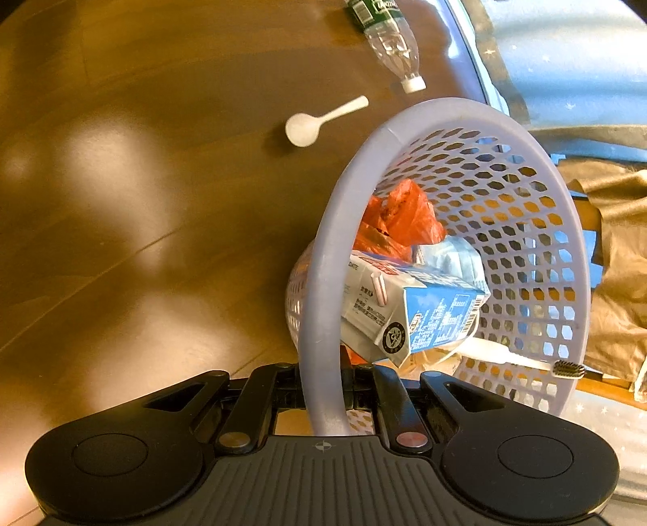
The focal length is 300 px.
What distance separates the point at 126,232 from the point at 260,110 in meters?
0.16

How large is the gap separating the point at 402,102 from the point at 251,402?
45.3 cm

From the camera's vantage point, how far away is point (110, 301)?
19.7 cm

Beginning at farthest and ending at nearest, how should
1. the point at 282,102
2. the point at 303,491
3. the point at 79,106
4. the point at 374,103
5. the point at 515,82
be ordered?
the point at 515,82, the point at 374,103, the point at 282,102, the point at 79,106, the point at 303,491

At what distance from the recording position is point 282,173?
276mm

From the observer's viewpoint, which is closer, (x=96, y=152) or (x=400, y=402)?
(x=400, y=402)

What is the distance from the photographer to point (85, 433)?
5.0cm

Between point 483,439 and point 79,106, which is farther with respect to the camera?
point 79,106

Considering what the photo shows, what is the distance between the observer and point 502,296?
0.23 metres

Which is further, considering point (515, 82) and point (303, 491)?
point (515, 82)

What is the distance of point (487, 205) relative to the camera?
0.20 metres

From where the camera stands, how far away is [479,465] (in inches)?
1.71

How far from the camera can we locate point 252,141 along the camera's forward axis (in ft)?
0.84

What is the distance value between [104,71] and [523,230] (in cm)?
35.8

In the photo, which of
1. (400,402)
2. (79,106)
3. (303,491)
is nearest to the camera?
(303,491)

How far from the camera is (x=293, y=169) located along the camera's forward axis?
28.3 centimetres

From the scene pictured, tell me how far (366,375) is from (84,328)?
0.20m

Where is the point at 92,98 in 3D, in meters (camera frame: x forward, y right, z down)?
(0.174, -0.159, -0.140)

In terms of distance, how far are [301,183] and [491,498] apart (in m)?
0.28

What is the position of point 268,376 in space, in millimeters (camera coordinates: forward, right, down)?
(90, -8, 29)

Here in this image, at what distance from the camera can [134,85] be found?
193mm

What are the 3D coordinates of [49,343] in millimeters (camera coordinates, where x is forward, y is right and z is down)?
(169, -177, 47)

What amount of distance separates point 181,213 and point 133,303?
0.255 feet
